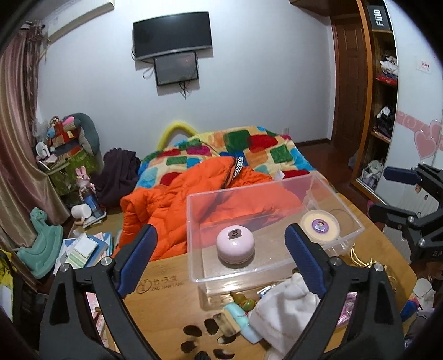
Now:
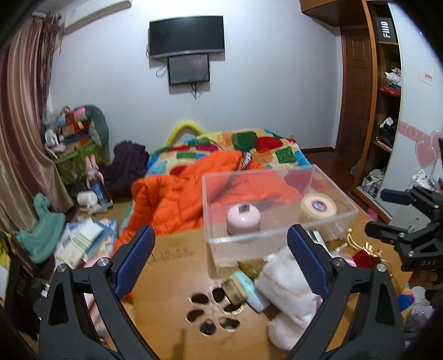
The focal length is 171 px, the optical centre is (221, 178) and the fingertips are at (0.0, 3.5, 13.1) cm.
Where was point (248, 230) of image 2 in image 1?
[240, 257]
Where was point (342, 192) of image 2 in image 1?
[344, 203]
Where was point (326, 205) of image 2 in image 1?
[327, 224]
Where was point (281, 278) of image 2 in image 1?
[273, 320]
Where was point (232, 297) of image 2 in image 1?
[225, 330]
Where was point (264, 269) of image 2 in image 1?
[257, 307]
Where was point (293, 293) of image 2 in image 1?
[285, 334]
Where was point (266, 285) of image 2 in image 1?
[259, 325]
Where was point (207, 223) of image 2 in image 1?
[191, 259]
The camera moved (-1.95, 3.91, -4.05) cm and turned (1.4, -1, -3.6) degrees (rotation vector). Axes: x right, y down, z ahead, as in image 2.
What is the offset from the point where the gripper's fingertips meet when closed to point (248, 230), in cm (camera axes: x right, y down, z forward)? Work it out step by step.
Same point in image 1: (240, 257)
Lens distortion: too large to triangulate
Depth by eye ~ 27.1 cm
Right of the camera ~ 4.4 cm
Down from the camera ~ 8.6 cm
From the fingertips = (right, down, depth) - fingertips = (4.4, 8.6, 27.1) - (0.0, 3.5, 13.1) = (4.4, 5.1, 14.0) cm
Is that point where the fingertips would close? no
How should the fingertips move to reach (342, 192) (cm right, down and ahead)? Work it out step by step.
Same point in image 1: (344, 203)
Lens distortion: too large to triangulate
Depth by eye ~ 26.2 cm
Right of the camera ~ 22.8 cm
Down from the camera ~ 2.5 cm
From the fingertips = (right, down, depth) - fingertips = (22.8, 2.5, 26.2) - (0.0, 3.5, 13.1) = (22.8, -1.0, 13.1) cm
Is that point where the fingertips would close? no
